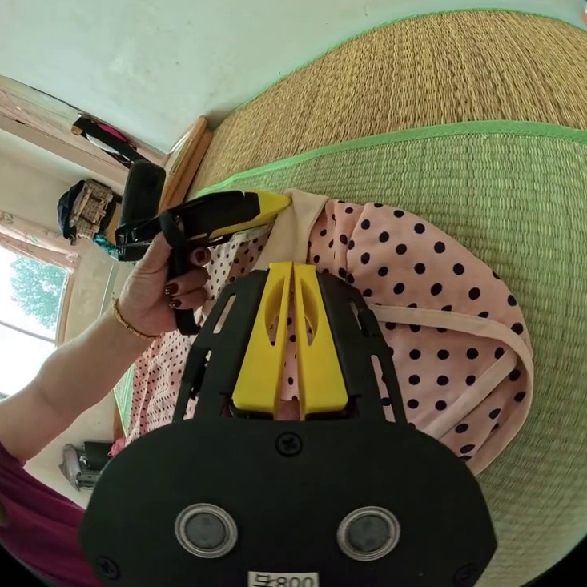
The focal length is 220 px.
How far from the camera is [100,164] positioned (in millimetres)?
1251

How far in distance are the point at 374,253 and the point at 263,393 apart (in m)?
0.121

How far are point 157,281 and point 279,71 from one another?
1.734 feet

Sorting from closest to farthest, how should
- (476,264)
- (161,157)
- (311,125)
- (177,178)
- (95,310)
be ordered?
(476,264)
(311,125)
(177,178)
(161,157)
(95,310)

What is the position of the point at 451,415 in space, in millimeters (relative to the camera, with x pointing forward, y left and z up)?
(103, -93, -74)

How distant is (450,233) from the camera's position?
12.9 centimetres

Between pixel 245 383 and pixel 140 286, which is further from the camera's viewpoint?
pixel 140 286

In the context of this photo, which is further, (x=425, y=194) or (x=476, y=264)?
(x=425, y=194)

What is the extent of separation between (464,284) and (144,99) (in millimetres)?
969

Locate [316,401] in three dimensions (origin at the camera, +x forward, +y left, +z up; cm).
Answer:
(6.4, -0.7, -3.3)

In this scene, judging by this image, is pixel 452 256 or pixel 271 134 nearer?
pixel 452 256

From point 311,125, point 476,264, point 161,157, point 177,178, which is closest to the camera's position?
point 476,264

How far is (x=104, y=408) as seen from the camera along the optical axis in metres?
2.233

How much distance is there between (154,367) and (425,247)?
49.8cm

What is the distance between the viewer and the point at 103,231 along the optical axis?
172.3 centimetres

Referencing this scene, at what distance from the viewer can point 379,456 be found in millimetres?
45

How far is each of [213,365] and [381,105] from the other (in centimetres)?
28.1

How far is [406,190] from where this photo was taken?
0.155 metres

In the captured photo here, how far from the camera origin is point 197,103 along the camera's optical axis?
0.491m

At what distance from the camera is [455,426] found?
0.325 feet

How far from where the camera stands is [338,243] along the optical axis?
0.556 feet

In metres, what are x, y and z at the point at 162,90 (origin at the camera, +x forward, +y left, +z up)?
(0.438, 0.408, 0.620)

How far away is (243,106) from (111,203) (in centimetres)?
215.6
